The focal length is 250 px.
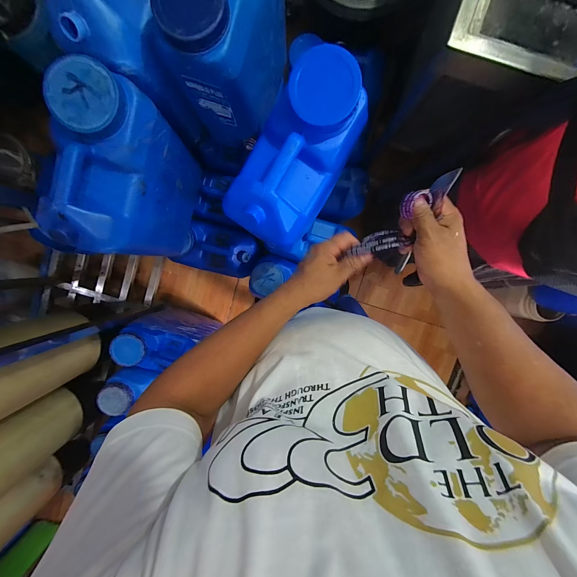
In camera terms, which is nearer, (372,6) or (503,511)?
(503,511)

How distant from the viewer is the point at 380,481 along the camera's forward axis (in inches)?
7.29

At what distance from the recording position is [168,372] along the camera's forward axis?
0.308 metres

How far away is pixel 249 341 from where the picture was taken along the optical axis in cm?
32.5

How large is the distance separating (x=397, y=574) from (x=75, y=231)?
625 millimetres

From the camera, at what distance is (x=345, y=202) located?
888 millimetres

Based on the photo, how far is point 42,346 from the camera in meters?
0.759

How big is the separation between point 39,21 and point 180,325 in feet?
2.841

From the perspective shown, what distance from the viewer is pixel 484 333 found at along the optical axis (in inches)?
11.26

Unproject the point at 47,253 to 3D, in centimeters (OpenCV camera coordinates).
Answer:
(-112.8, -16.6, 118.7)

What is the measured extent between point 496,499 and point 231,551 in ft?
0.537

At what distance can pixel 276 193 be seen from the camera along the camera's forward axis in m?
0.448

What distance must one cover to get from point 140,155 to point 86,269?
96.5 cm

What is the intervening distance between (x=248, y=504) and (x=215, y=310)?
124.4cm

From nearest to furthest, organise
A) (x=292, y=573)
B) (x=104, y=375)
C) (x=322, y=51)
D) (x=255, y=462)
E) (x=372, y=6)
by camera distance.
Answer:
(x=292, y=573) < (x=255, y=462) < (x=322, y=51) < (x=372, y=6) < (x=104, y=375)

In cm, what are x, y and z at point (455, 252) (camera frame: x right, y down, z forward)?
(19.0, -4.1, 28.9)

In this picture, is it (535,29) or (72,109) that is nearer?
(72,109)

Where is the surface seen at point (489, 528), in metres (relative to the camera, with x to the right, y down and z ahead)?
(0.116, 0.139, 0.146)

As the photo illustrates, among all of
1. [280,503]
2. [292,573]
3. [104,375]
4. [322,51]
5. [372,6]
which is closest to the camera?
[292,573]

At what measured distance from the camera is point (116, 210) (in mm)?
505

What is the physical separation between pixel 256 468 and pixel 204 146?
3.213 feet

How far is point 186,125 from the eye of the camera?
0.723 m

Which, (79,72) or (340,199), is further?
(340,199)
